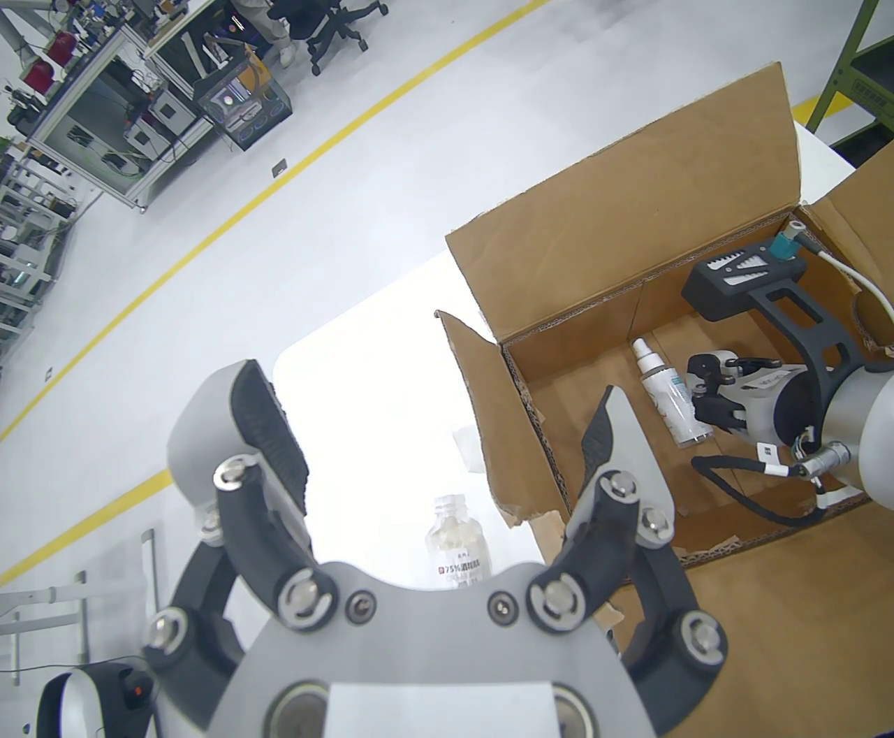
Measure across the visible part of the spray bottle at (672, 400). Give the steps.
Physical size ≈ 13.8 cm
Endpoints: (635, 339), (697, 441)
Size in pixels = √((697 − 635)² + (441 − 339)²) = 119 px
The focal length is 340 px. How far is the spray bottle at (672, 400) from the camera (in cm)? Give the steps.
Distance from the camera = focal length × physical size ÷ size in pixels = 340 × 13.8 ÷ 119 = 39.4 cm
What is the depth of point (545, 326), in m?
0.342
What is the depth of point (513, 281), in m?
0.318
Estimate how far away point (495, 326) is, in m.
0.342
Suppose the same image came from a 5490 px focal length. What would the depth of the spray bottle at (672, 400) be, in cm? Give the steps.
Distance from the camera = focal length × physical size ÷ size in pixels = 5490 × 13.8 ÷ 119 = 636.7 cm
